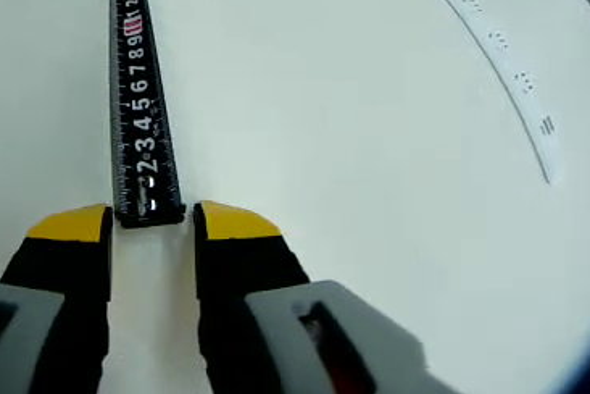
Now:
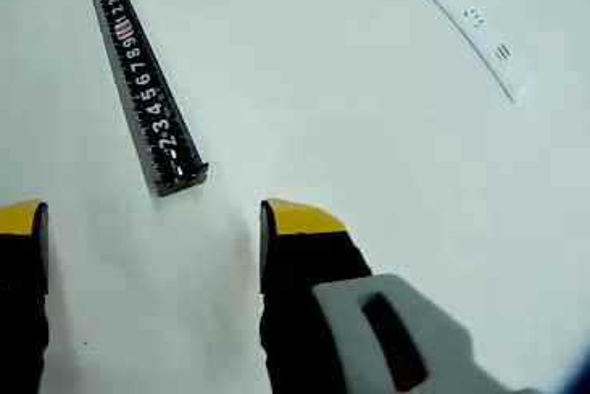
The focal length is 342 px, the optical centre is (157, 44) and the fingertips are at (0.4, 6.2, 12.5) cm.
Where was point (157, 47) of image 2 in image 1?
[164, 53]
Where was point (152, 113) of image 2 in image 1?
[138, 128]
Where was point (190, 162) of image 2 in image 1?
[167, 196]
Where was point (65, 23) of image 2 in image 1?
[80, 11]
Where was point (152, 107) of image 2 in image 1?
[140, 120]
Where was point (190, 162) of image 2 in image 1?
[167, 196]
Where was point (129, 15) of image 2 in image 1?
[142, 11]
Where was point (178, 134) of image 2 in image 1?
[161, 160]
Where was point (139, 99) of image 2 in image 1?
[128, 108]
